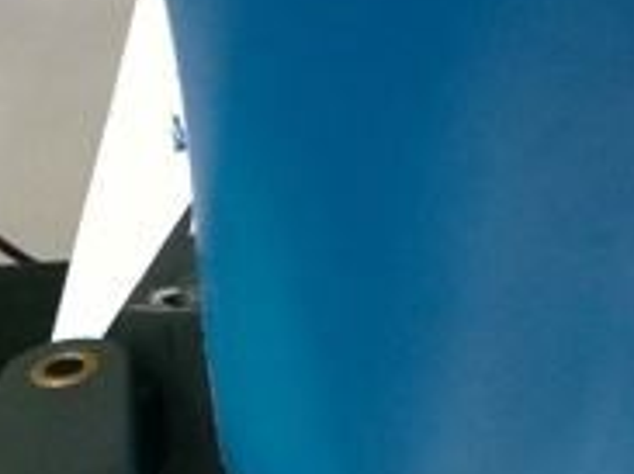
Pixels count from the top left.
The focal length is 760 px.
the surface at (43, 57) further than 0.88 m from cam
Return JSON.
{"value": true}
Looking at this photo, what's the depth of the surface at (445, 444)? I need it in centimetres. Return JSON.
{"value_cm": 5.9}
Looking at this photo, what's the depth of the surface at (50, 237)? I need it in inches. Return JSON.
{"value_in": 47.3}
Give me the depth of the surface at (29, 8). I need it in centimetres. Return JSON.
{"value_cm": 167.0}
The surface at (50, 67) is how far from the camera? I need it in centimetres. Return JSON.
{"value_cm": 151.0}
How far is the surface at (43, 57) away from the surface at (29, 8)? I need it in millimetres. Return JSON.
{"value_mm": 209}
